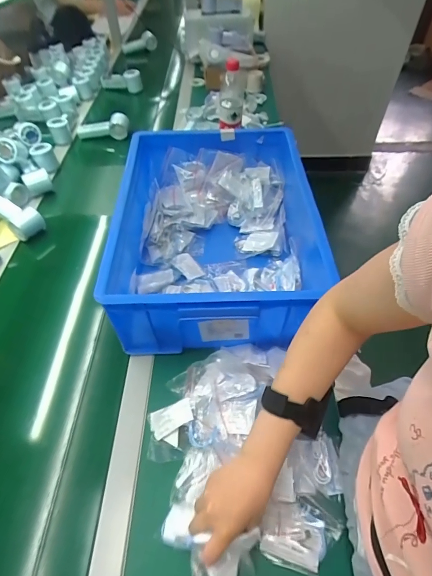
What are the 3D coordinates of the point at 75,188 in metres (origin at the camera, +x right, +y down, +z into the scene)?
(-0.394, -0.278, 0.983)

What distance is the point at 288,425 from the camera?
390 mm

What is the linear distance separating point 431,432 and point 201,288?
503mm

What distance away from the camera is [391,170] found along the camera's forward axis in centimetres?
256.7

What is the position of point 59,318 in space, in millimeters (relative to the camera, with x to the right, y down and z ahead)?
(-469, 92, 1053)

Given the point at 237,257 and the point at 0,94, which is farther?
the point at 0,94

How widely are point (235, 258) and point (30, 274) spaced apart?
1.992ft

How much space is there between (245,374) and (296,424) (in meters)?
0.164

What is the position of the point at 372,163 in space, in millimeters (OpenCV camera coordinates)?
(1070, -852, 2396)

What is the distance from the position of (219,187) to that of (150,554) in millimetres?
682

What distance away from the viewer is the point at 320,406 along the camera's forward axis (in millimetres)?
399

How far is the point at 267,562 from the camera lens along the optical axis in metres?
0.427

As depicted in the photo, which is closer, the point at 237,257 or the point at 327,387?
the point at 327,387

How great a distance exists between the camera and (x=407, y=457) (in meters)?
0.230

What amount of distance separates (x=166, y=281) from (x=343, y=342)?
37.9 centimetres

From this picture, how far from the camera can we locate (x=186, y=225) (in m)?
0.754

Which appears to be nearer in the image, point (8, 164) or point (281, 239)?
point (281, 239)

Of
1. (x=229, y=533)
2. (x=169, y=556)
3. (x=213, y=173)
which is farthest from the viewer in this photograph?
(x=213, y=173)

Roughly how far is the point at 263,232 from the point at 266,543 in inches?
21.37

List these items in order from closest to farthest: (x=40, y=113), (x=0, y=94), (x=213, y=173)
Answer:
(x=213, y=173) < (x=40, y=113) < (x=0, y=94)

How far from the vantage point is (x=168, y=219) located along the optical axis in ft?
2.446

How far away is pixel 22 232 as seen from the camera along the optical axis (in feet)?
2.502

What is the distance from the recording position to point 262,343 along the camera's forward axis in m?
0.599
